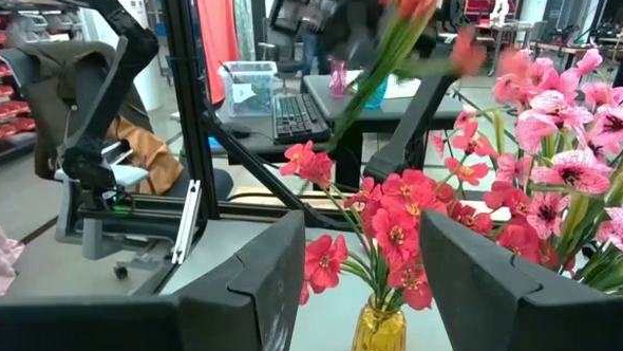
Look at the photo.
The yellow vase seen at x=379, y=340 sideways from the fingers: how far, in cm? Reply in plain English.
About 4.4cm right, I think.

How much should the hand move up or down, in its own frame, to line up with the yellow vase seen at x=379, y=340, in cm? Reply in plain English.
It's 26.0cm down.

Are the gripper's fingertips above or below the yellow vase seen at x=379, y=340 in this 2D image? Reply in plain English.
In the 2D image, the gripper's fingertips are above the yellow vase seen at x=379, y=340.

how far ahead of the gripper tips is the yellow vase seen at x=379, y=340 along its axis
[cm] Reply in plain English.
The yellow vase seen at x=379, y=340: 19.2cm.

